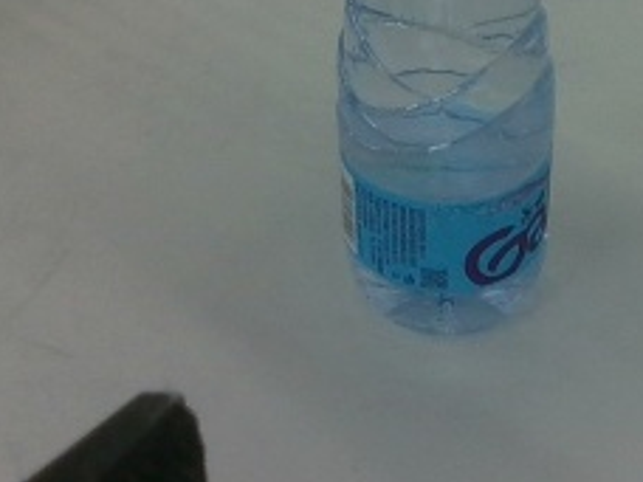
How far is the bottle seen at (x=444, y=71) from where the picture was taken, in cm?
approx. 34.1 centimetres
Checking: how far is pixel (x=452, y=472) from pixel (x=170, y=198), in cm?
approx. 15.6 centimetres
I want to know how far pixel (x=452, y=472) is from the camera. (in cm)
approx. 37.6 centimetres
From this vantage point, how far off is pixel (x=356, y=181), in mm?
approx. 380 millimetres
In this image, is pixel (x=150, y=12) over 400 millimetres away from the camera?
yep
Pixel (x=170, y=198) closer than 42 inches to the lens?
yep
